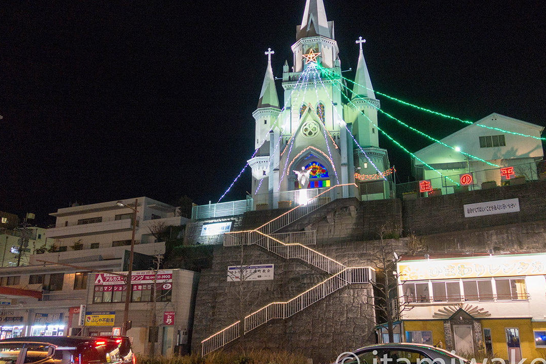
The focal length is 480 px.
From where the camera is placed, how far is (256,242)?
29.8 meters

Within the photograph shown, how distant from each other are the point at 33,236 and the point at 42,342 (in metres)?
66.5

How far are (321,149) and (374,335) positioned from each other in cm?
2128

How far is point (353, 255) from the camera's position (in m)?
28.2

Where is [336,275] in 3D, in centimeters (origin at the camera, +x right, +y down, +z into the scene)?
(334, 488, 2522)

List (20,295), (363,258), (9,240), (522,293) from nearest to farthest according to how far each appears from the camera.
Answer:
(522,293) < (363,258) < (20,295) < (9,240)

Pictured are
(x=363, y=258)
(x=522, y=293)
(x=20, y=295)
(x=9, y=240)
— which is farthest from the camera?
(x=9, y=240)

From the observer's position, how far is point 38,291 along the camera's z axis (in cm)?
4185

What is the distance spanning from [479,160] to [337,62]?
56.3 ft

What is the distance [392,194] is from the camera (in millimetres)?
36269

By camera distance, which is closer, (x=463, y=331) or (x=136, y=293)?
(x=463, y=331)

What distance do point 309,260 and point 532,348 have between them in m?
11.9

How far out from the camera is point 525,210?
27.6 m

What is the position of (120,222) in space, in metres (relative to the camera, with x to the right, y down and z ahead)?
(-18.08, 4.83, 58.53)

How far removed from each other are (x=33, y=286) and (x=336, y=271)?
30673 mm

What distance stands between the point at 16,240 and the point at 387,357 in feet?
221

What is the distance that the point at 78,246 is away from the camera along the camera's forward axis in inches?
2358

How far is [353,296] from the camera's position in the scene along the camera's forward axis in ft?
80.9

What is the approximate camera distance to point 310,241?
1212 inches

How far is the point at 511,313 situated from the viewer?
22.5 metres

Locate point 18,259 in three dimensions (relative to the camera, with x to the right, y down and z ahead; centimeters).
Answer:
(-3242, 979, 6367)

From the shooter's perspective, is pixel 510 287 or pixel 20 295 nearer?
pixel 510 287

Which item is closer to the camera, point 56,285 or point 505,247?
point 505,247
